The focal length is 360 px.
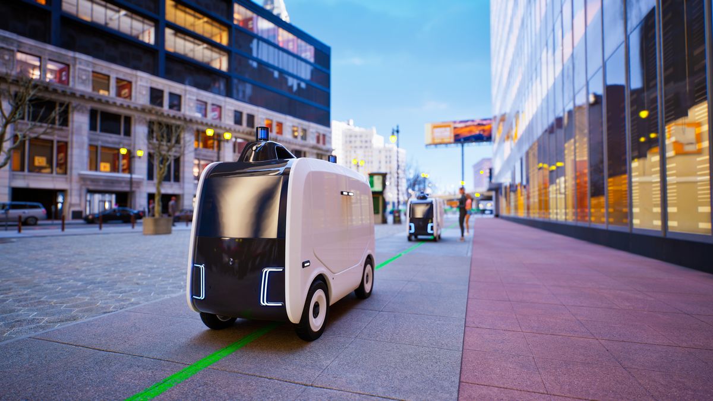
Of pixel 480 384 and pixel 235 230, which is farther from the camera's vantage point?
pixel 235 230

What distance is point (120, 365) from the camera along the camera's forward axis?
328 cm

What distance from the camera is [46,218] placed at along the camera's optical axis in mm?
28109

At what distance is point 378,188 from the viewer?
33.6 meters

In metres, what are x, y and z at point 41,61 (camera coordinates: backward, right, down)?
(-31.72, -28.03, -12.39)

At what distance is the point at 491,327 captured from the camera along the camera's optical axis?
4387 mm

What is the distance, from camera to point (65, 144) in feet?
110

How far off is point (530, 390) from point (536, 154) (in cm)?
2442

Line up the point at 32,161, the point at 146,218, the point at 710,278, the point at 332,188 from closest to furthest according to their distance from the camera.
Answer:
the point at 332,188, the point at 710,278, the point at 146,218, the point at 32,161

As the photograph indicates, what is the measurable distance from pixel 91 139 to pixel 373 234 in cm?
3976

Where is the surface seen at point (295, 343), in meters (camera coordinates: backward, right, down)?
(-3.88, -0.66, 1.56)

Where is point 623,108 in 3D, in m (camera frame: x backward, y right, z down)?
(-11.34, 8.51, -2.93)

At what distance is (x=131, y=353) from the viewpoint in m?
3.57

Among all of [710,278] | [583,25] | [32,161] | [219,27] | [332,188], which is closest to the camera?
[332,188]

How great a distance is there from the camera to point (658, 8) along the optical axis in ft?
30.7

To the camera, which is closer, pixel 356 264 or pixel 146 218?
pixel 356 264

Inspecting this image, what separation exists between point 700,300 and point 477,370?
474cm

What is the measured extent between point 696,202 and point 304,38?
60.7 metres

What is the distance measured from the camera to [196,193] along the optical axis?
406 centimetres

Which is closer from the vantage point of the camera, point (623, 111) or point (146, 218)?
point (623, 111)

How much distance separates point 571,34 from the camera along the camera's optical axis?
1647cm

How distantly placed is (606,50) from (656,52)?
354 cm

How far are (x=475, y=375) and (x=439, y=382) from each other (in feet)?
1.20
